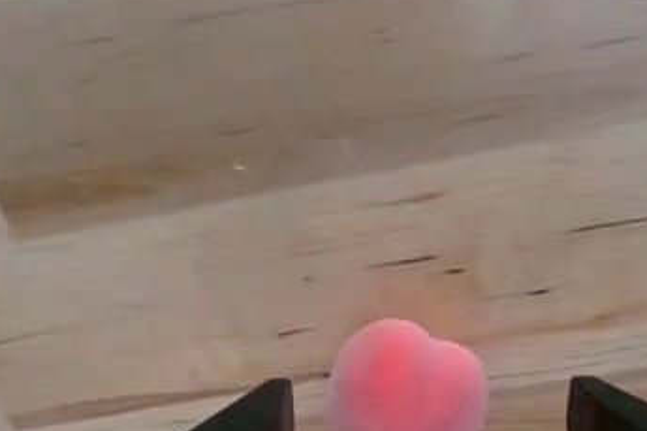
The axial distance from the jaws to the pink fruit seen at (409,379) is 0.02 m.
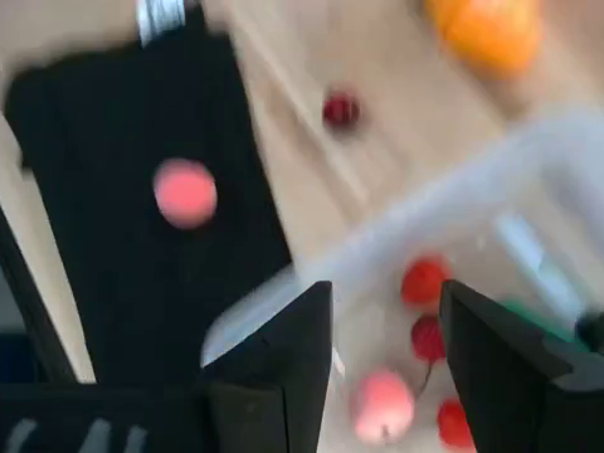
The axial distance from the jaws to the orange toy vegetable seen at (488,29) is 0.13 m.
